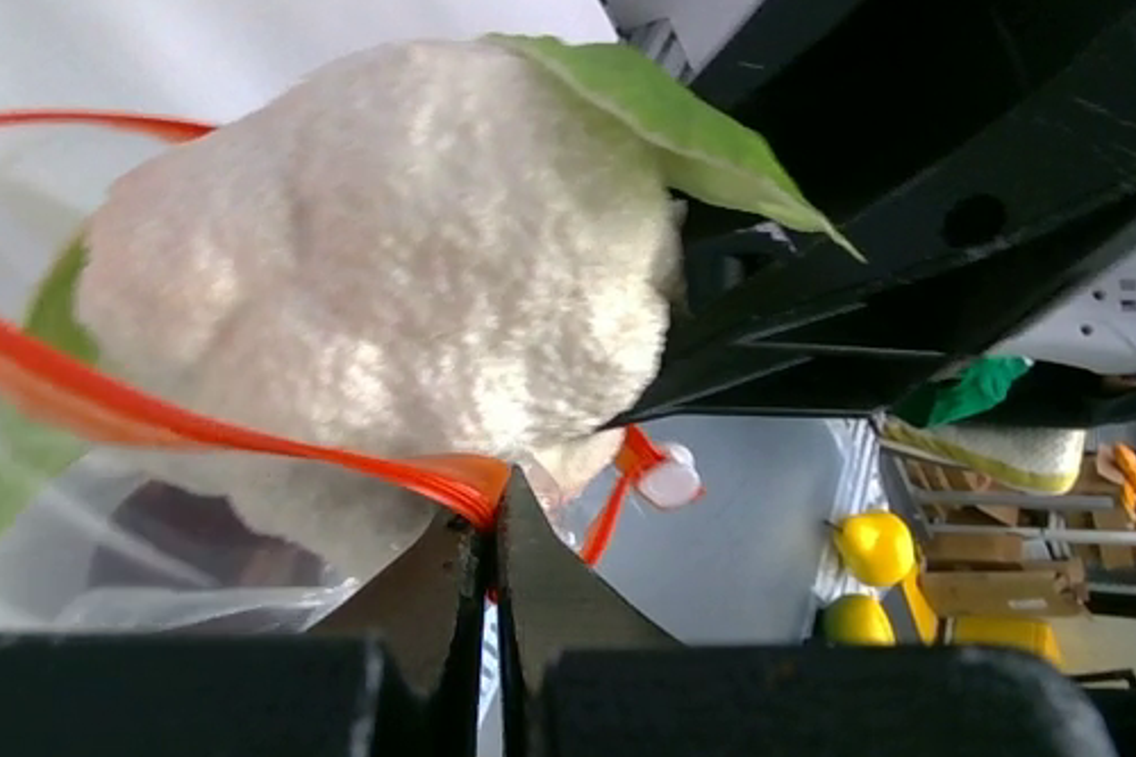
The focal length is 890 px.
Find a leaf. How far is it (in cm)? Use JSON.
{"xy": [719, 162], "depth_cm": 12.5}
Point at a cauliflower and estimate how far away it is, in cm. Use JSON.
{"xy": [414, 260], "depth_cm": 13.7}
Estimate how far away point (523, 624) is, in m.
0.08
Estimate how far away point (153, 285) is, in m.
0.15
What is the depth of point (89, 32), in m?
0.35
